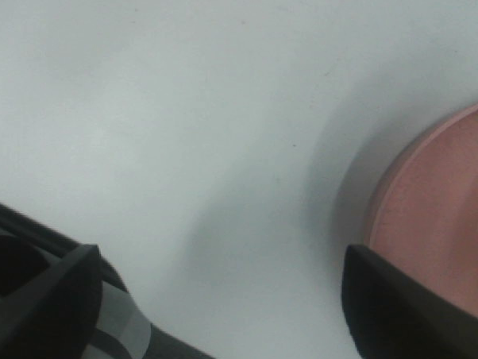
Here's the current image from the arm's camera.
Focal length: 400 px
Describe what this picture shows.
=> A close view of a pale, mostly empty surface with part of a round pink plate-like object at the right and dark gripper parts along the bottom.
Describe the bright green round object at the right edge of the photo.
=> The round object at the right edge is pink, not green.
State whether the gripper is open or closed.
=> It is open.
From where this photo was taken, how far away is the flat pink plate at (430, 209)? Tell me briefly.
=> It's 24.7 centimetres away.
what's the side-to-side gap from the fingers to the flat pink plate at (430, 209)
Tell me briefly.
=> 13.0 centimetres right to line up with the flat pink plate at (430, 209).
